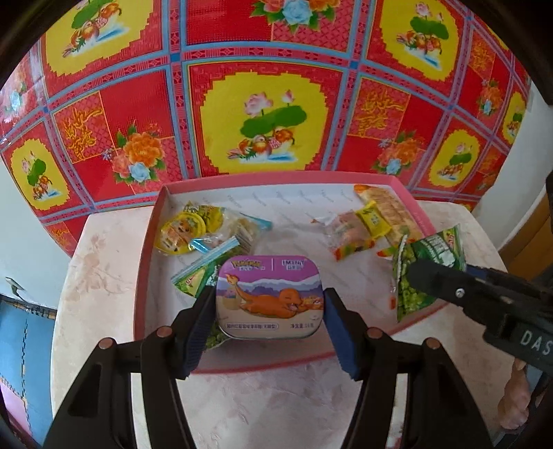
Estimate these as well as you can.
If I'm looking through this camera, how far away is the red floral cloth at pixel column 262, row 114, in mm?
Answer: It's about 165 mm away.
In this image, is the tray at pixel column 149, row 241 over 200 mm away from the camera? Reply YES or NO.
Answer: NO
What depth would a depth sensor at the camera report for point column 261, row 321, in mm?
Answer: Close to 101 mm.
Assess if point column 213, row 187 is at a larger distance from the camera than the green packet at pixel column 194, row 280. Reply YES or NO.
Answer: YES
please estimate depth for point column 128, row 261
[mm]
Answer: Estimated at 172 mm.
Report the depth value at point column 176, row 181. [mm]
Answer: Approximately 196 mm.
